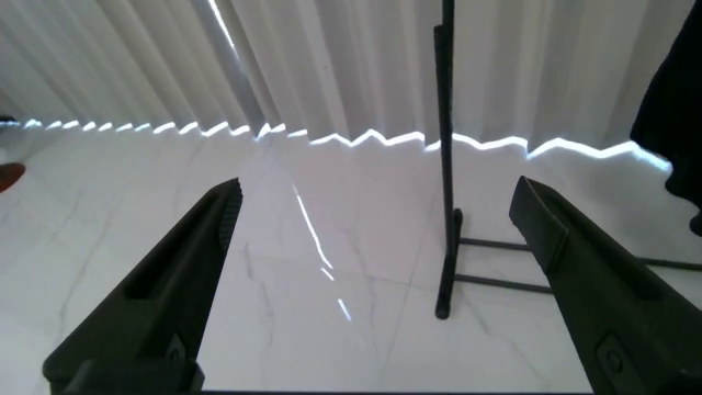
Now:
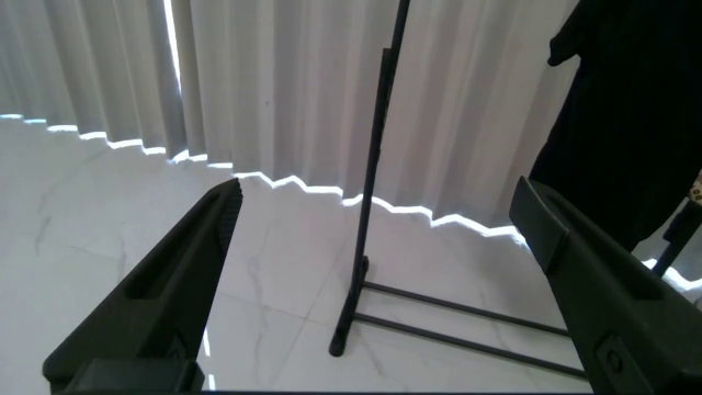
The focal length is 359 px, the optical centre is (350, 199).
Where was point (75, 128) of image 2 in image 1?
[173, 125]
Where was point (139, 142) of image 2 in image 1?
[225, 124]
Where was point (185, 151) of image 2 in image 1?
[266, 125]
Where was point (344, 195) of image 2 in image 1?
[427, 140]
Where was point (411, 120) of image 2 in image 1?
[488, 46]
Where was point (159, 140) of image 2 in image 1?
[241, 120]
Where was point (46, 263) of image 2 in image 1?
hidden
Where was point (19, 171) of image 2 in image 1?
[146, 179]
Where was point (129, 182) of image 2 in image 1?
[229, 170]
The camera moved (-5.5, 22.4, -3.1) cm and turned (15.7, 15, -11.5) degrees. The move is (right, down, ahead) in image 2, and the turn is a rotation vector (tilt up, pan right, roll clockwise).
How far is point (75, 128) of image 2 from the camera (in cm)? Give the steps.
Same point in image 1: (173, 125)
Lens distortion: small
Corrected for the turn = (173, 125) rotated by (-15.7, -15, 11.5) degrees = (58, 171)
Shift in y = 171 - 128 = 43 px
Pixels from centre = 171 - 199 = -28 px
Depth = (focal length * move down - pixels from centre * move ahead) / shift = (359 * 22.4 - (-28) * (-3.1)) / 43 = (8041.6 - 86.8) / 43 = 7954.8 / 43 = 185.0 cm
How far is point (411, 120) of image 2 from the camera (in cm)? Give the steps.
Same point in image 1: (488, 46)
Lens distortion: small
Corrected for the turn = (488, 46) rotated by (-15.7, -15, 11.5) degrees = (397, 176)
Shift in y = 176 - 120 = 56 px
Pixels from centre = 176 - 199 = -23 px
Depth = (focal length * move down - pixels from centre * move ahead) / shift = (359 * 22.4 - (-23) * (-3.1)) / 56 = (8041.6 - 71.3) / 56 = 7970.3 / 56 = 142.3 cm
